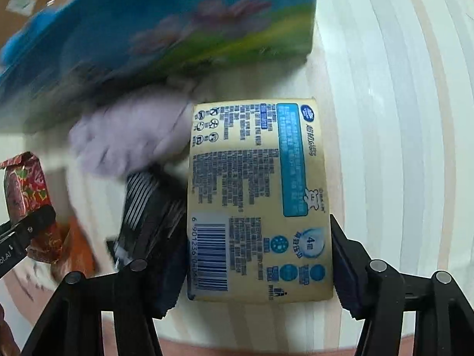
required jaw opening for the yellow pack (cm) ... 6
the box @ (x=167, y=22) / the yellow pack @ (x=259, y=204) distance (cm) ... 8
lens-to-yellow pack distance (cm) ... 9
